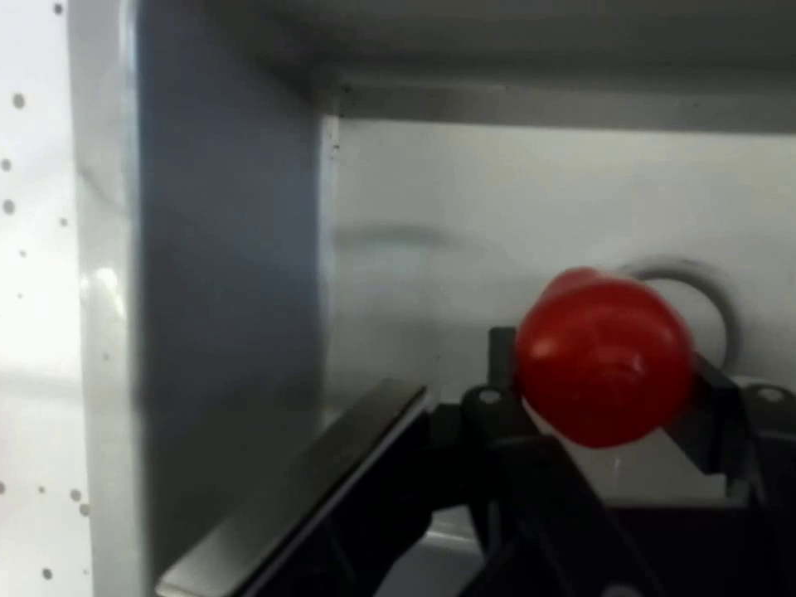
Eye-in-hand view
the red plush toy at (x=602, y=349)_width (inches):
1.6
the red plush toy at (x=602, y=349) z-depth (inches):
5.1
